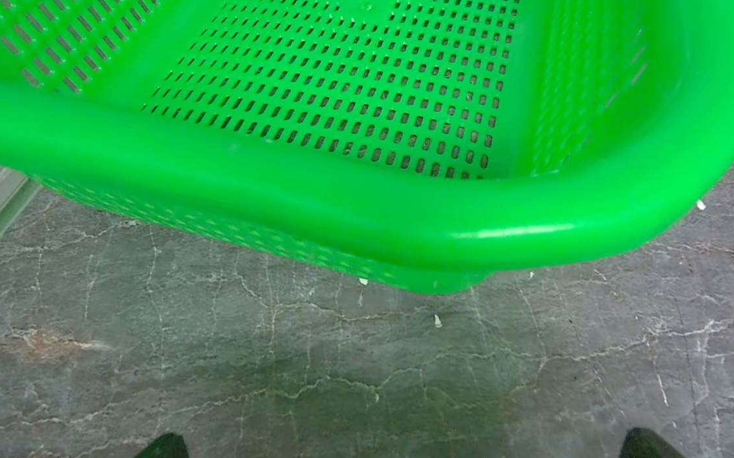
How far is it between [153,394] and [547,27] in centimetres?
23.5

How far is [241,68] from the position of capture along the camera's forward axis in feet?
0.756

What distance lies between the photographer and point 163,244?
19.0cm

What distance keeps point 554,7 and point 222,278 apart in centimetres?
20.6

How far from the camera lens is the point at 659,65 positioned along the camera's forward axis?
0.085 meters

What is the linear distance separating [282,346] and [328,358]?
1.7cm

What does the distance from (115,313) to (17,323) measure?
0.036 meters

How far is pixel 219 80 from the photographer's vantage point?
8.93 inches

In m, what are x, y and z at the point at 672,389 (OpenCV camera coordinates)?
(0.104, 0.051, 0.141)

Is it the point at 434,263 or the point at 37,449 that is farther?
the point at 37,449

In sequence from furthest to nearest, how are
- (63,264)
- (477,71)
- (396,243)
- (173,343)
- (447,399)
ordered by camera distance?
(477,71)
(63,264)
(173,343)
(447,399)
(396,243)

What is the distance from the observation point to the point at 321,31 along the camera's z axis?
24.2 centimetres

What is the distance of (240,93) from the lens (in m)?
0.221

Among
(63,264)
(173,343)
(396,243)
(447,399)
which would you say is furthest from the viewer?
(63,264)

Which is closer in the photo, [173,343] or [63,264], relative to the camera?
[173,343]

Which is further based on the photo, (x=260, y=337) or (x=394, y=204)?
(x=260, y=337)

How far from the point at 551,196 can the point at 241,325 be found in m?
0.129

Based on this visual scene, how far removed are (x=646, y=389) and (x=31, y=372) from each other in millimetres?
213

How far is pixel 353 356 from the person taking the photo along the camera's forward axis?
0.516 ft

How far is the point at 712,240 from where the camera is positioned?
0.551 feet

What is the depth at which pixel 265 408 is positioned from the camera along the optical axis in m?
0.151

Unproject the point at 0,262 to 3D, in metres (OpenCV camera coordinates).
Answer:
(-0.147, 0.013, 0.192)

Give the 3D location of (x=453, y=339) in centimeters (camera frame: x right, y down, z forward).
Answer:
(3.2, 3.7, 15.7)
